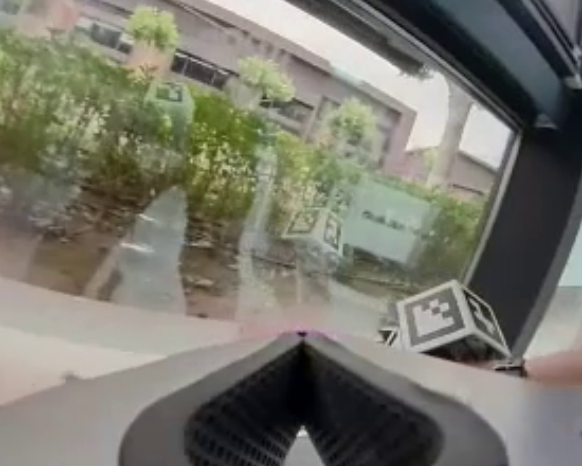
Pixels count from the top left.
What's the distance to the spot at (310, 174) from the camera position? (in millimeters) 363
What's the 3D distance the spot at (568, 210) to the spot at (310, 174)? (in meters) 0.398
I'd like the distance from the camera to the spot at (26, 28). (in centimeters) 21.2
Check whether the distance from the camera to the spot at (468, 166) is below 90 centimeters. yes
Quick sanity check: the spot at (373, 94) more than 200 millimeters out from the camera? yes
